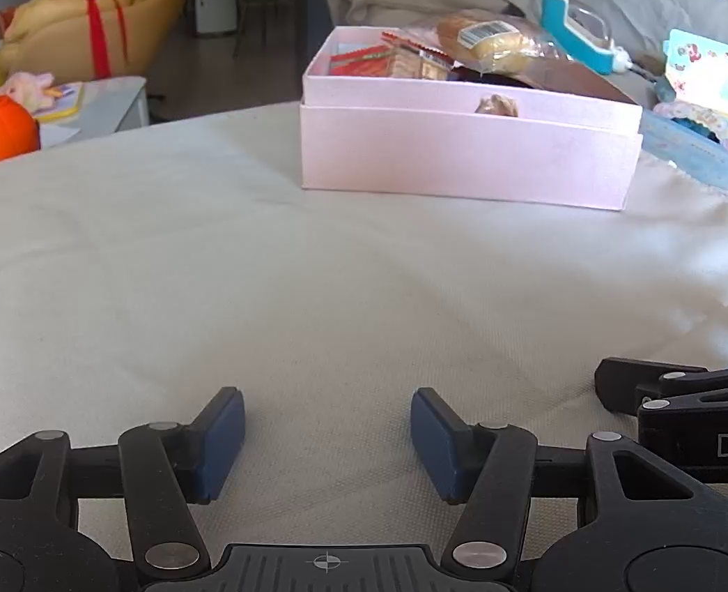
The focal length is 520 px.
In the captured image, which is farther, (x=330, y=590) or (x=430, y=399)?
(x=430, y=399)

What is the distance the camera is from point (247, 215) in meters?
0.27

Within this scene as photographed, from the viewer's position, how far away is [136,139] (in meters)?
0.36

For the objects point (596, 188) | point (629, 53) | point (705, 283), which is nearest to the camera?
point (705, 283)

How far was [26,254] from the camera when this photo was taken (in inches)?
9.28

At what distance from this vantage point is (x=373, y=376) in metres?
0.18

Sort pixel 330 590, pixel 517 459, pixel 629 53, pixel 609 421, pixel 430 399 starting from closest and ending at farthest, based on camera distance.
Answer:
pixel 330 590
pixel 517 459
pixel 430 399
pixel 609 421
pixel 629 53

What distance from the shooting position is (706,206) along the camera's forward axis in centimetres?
30.0

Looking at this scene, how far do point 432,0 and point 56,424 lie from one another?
1.74 metres

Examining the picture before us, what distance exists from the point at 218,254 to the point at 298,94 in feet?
7.05

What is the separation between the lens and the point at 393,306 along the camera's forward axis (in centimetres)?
21.2

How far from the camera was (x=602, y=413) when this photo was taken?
16.8 cm

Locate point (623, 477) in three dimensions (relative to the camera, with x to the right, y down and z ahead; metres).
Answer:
(0.048, 0.034, 0.084)

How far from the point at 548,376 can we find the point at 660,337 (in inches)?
2.55

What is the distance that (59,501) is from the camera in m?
0.07

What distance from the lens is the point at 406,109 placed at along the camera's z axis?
0.26 meters

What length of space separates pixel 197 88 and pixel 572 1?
1.92 m

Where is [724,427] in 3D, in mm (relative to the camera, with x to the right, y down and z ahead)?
(88, 32, 103)

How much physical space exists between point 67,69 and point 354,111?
1.65 meters

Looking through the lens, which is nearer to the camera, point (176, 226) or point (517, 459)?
point (517, 459)

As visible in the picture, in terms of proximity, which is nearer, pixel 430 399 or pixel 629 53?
pixel 430 399

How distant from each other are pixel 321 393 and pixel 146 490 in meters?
0.10

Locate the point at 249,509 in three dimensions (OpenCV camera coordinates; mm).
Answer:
(-32, 61, 137)
